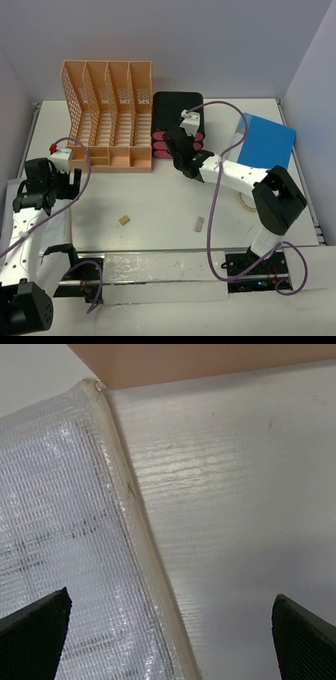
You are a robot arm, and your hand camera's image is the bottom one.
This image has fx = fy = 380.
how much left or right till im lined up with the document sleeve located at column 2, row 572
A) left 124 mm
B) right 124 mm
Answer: A) left 124 mm
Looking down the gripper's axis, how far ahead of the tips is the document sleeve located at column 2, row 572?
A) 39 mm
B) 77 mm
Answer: B) 77 mm
